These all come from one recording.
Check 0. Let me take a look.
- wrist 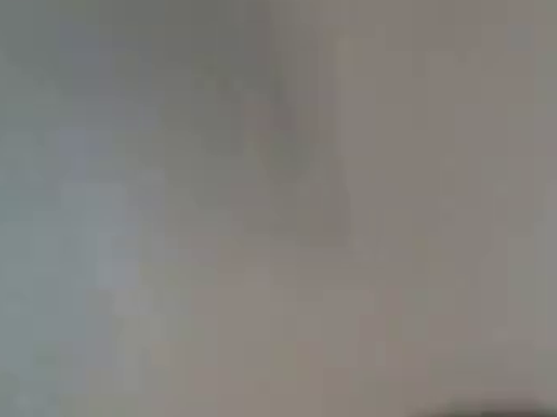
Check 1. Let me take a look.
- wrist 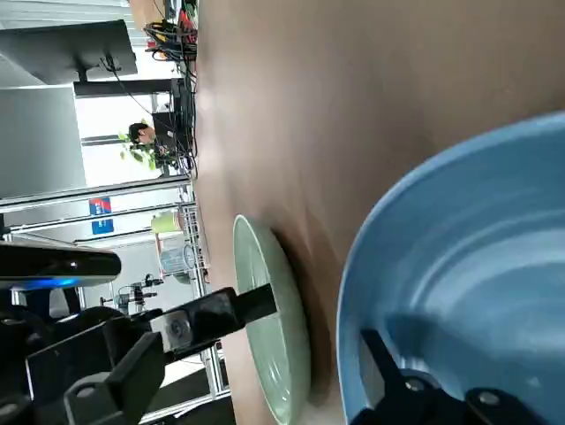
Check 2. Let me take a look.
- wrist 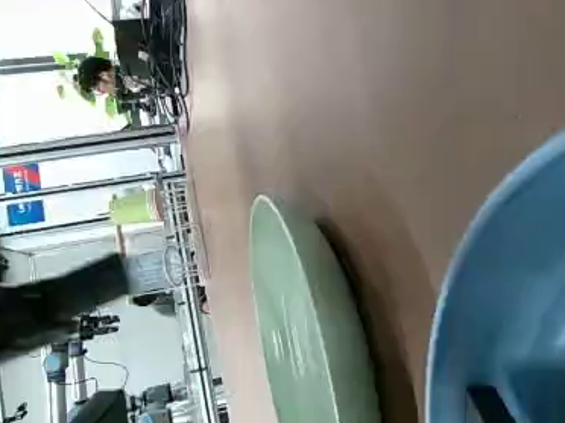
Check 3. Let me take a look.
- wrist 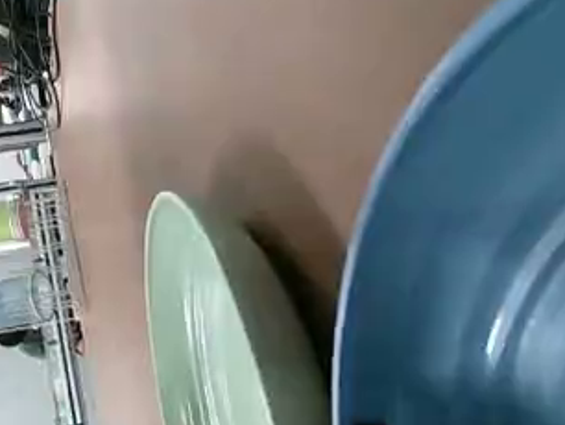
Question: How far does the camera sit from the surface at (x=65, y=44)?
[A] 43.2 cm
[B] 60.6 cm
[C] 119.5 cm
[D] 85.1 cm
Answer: D

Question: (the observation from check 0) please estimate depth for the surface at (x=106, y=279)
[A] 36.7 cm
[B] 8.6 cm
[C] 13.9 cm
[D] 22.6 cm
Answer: A

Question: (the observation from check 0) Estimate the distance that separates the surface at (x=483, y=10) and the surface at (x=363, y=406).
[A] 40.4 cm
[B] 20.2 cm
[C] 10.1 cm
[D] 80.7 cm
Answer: B

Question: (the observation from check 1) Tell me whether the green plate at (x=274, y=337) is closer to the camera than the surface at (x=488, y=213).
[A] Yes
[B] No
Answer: B

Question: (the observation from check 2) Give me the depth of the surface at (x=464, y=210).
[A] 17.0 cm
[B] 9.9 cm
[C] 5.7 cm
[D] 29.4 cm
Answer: A

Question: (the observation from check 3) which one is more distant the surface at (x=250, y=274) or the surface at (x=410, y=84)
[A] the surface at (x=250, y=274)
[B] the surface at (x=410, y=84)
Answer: A

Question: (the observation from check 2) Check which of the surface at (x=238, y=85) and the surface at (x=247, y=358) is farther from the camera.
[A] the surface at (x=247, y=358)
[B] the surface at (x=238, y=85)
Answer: A

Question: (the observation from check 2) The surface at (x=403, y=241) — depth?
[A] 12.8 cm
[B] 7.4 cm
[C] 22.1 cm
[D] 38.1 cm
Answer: C

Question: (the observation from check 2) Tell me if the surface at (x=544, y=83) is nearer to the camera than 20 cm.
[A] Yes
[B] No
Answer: A

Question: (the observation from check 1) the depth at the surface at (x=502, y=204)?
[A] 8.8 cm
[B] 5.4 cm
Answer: A

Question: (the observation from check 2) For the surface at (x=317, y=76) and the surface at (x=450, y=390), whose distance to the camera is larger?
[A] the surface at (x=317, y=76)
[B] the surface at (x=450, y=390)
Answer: A

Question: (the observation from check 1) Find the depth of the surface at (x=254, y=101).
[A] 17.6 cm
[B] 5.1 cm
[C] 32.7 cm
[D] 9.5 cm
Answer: C

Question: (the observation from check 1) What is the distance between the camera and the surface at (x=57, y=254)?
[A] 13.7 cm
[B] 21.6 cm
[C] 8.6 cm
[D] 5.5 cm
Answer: B

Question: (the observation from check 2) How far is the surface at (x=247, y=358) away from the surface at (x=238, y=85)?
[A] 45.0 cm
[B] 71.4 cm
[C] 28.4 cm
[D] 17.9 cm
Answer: A

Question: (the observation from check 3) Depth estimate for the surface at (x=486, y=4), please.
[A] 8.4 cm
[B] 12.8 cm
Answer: B

